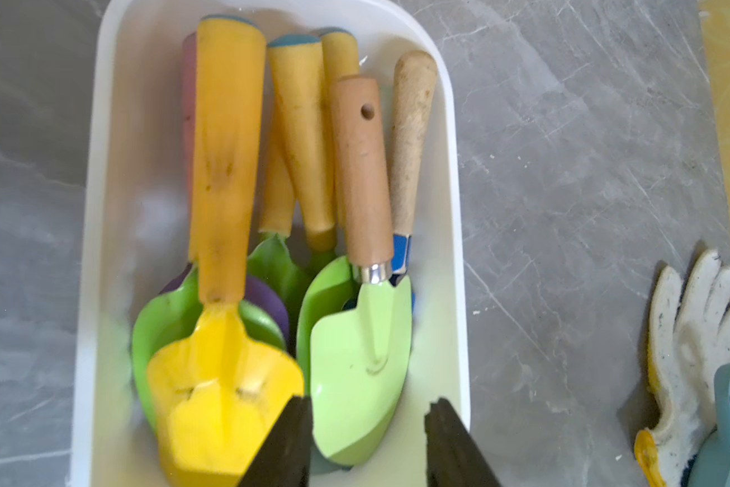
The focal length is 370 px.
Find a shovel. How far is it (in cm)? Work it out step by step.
Location: (361, 341)
Opposite edges: (348, 465), (381, 123)
Span in the image = √((381 − 348)² + (465 − 123)²) = 344 px
Actual span ≈ 16.4 cm
Depth = focal length × actual span ÷ span in the image = 370 × 16.4 ÷ 344 = 17.6 cm
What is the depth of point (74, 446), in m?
0.124
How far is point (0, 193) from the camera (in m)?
0.175
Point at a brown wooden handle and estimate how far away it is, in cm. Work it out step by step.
Location: (357, 106)
Opposite edges: (340, 173), (386, 168)
Span in the image = √((386 − 340)² + (173 − 168)²) = 46 px
Actual span ≈ 2.1 cm
Depth = focal length × actual span ÷ span in the image = 370 × 2.1 ÷ 46 = 16.9 cm
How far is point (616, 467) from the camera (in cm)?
31.4
